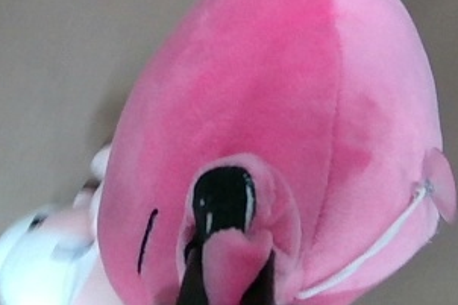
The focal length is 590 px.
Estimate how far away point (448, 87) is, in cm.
52.6
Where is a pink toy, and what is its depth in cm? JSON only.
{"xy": [291, 78], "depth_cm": 17.2}
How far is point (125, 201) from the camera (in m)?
0.169
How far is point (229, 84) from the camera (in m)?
0.169
